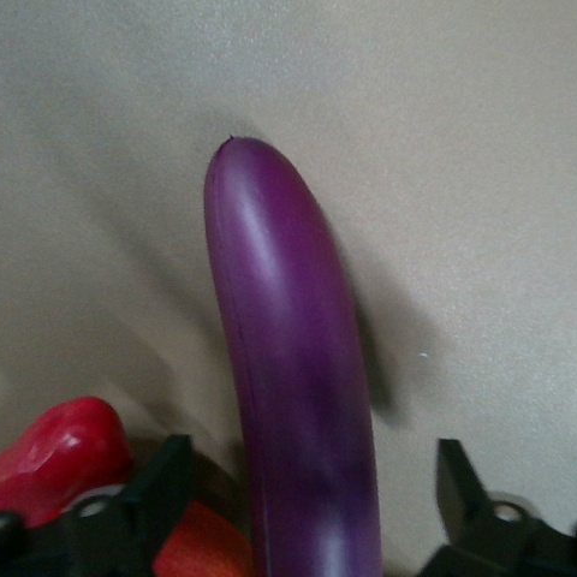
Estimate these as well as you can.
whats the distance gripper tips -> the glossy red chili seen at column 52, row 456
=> 82 millimetres
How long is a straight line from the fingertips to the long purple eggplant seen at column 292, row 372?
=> 63 millimetres
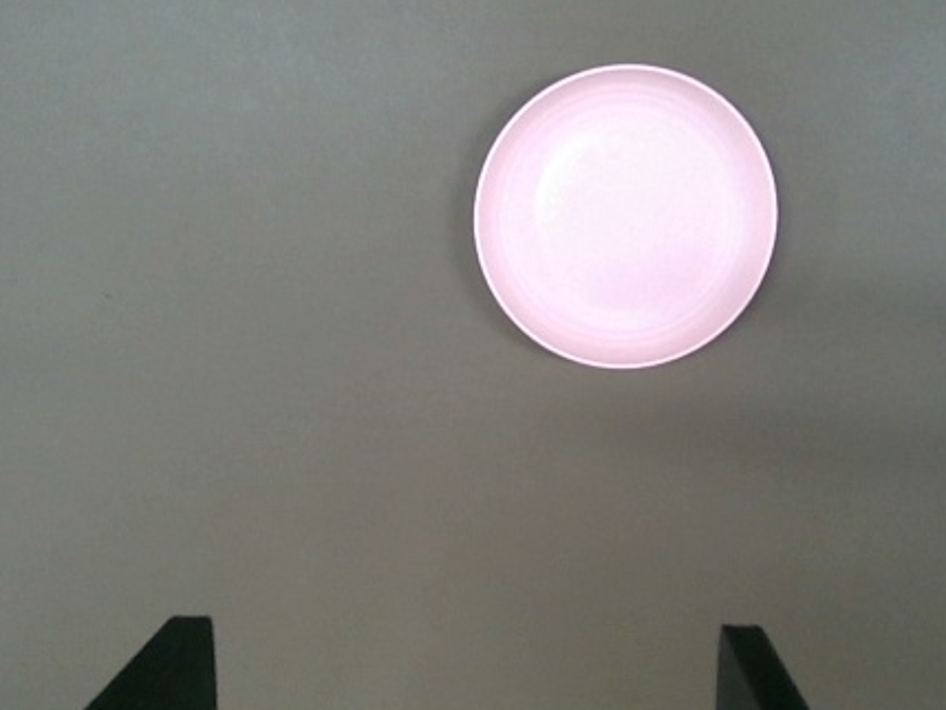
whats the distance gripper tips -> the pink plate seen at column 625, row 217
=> 449 millimetres
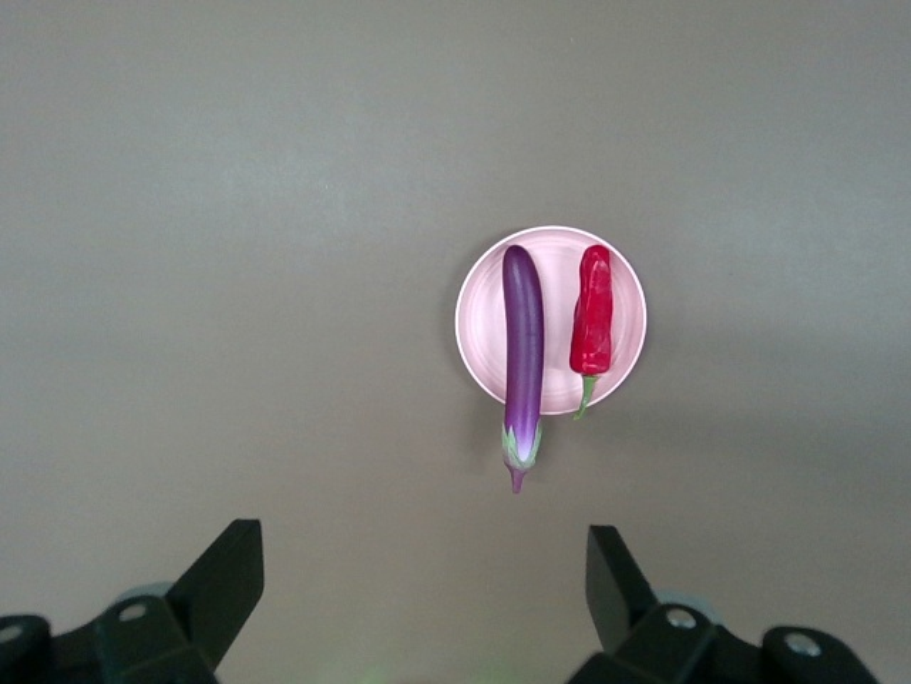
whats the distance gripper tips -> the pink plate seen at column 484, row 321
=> 441 millimetres
